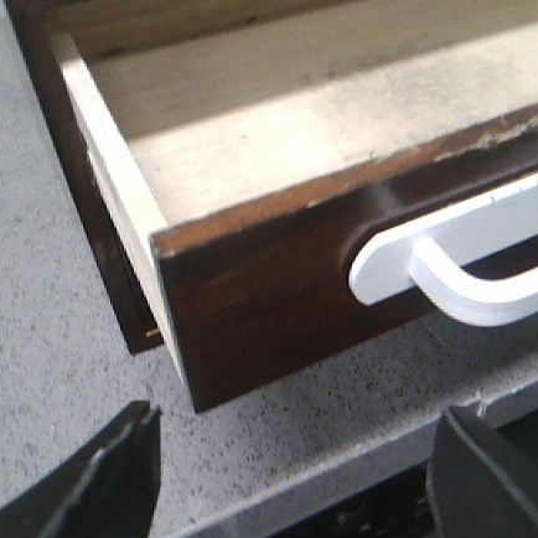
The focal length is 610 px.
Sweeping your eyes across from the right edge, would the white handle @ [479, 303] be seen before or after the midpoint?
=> Before.
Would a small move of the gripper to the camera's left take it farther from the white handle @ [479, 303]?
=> Yes.
